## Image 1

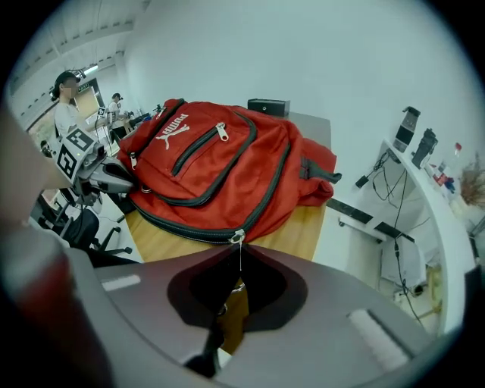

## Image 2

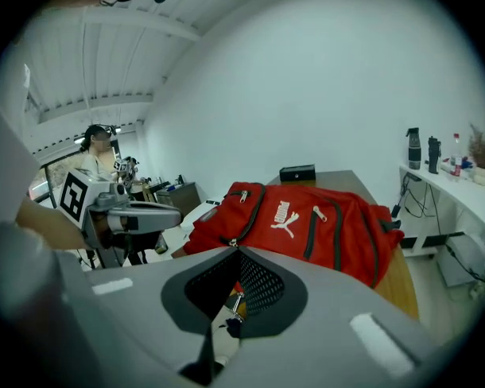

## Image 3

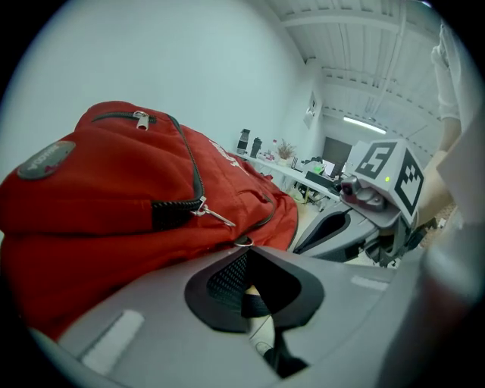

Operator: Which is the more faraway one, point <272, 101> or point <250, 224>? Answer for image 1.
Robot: I'd go with point <272, 101>.
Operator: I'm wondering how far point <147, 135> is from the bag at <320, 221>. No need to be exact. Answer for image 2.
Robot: Close to 411 centimeters.
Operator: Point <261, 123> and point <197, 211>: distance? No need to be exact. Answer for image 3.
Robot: Just about 151 centimeters.
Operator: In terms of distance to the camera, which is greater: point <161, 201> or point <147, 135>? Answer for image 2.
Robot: My answer is point <147, 135>.
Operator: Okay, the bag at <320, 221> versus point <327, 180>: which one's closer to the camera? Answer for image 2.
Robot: It looks like the bag at <320, 221> is nearer.
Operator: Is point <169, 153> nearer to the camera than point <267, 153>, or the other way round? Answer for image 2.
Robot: Should be point <267, 153>.
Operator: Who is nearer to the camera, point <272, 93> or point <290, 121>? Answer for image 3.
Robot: Point <272, 93> is nearer the lens.
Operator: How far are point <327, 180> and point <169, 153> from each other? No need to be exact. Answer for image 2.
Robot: roughly 264 centimeters
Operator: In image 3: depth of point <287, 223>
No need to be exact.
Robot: I'd say 20 centimeters.
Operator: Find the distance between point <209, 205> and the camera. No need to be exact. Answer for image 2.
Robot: Approximately 141 centimeters.
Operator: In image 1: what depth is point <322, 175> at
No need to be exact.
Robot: 17 centimeters or so.
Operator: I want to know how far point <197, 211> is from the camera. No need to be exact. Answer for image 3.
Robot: Close to 8 centimeters.
